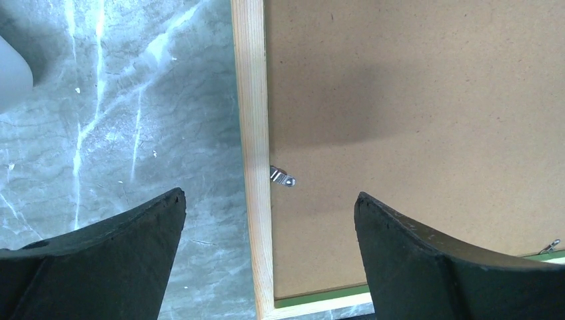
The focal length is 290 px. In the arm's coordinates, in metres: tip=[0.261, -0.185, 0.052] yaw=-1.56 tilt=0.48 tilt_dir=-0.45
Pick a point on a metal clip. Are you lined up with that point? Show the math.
Metal clip: pixel (281, 178)
Spot straight below the gripper: (260, 167)
Offset right in the image ~ 0.015 m
Offset up in the image ~ -0.015 m
Image right, in the arm's axes = (cos(yaw), sin(yaw)) = (cos(-1.56), sin(-1.56)) = (0.011, -1.000)
Image up, in the arm's axes = (-sin(yaw), cos(yaw)) = (1.000, 0.011)
Move = offset right * image right + offset up * image up = 0.015 * (0.011, -1.000) + (-0.015) * (1.000, 0.011) = (-0.015, -0.015) m
Target = tip + move = (0.261, -0.185) + (-0.015, -0.015) = (0.246, -0.200) m
Distance to move = sqrt((-0.015)**2 + (-0.015)**2) = 0.021 m
Lined up (within 0.02 m)? 0.021 >= 0.02, so no
